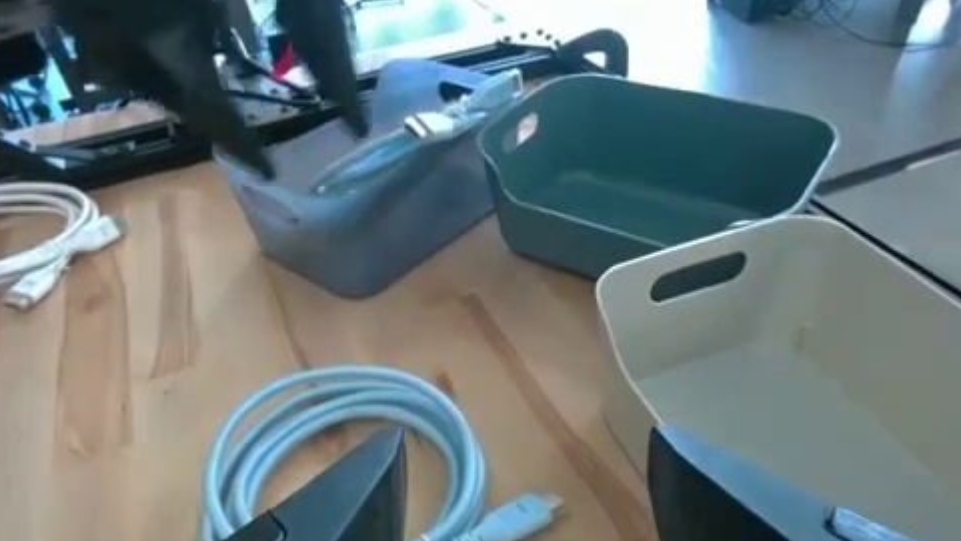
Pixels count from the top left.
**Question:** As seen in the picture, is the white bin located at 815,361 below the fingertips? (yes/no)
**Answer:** No.

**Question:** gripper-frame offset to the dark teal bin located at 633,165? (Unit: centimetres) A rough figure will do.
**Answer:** right: 10 / up: 1 / forward: 42

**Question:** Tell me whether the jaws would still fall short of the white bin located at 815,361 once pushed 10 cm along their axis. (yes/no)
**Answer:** Yes.

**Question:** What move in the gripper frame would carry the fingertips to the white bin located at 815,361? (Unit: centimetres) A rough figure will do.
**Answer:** right: 17 / down: 8 / forward: 24

